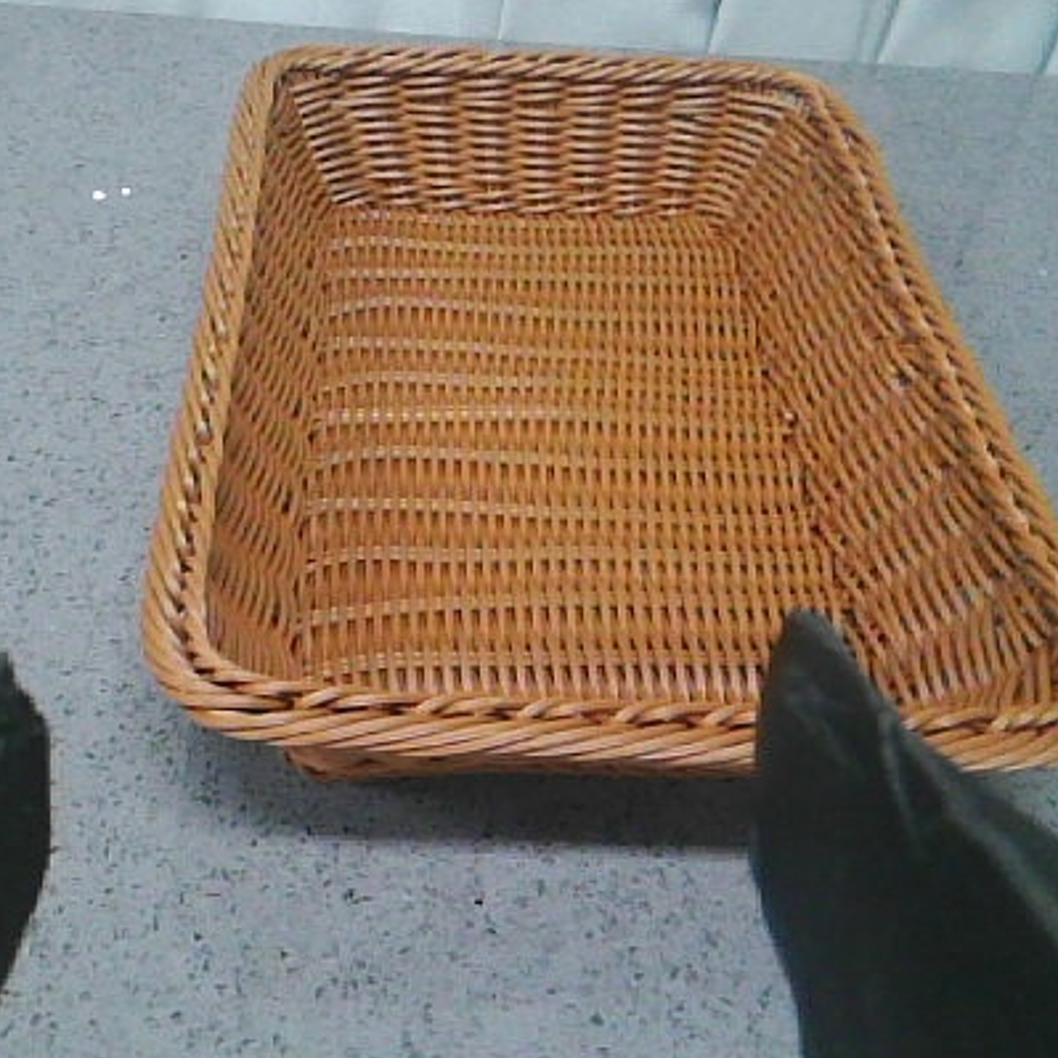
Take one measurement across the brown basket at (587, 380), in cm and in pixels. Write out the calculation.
Actual size ≈ 23.8 cm
Edges: (184, 412), (998, 412)
Apparent size = 998 − 184 = 814 px
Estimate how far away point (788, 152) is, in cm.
52.8
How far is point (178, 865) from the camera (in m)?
0.334
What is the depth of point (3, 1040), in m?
0.300
